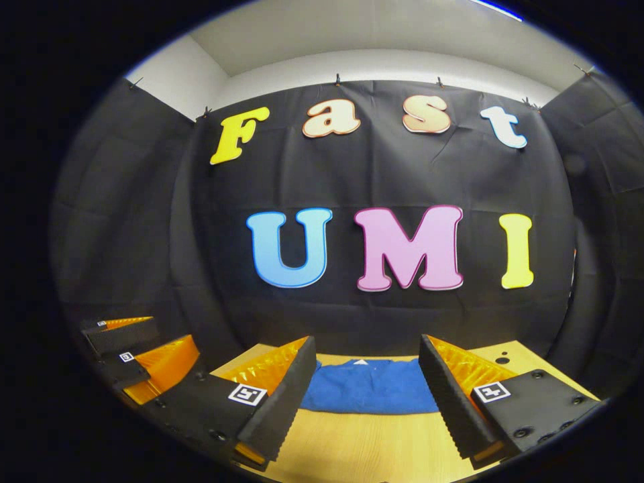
The camera is separated from the point at (x=510, y=164) by 0.618 m.
The depth of the garment at (x=368, y=388) is 0.510 m.
The depth of the point at (x=257, y=345) is 0.924 m.
The distance between the lens and the point at (x=417, y=271) is 0.718 m.
Measured in 3D, the distance from the point at (x=296, y=176) to the garment at (x=368, y=388) is 0.939 m.
A straight line from the point at (x=378, y=306) to the point at (x=257, y=345) would be 0.647 m long.
From the camera's viewpoint, the closer of the point at (x=490, y=285) and the point at (x=296, y=176) is the point at (x=490, y=285).
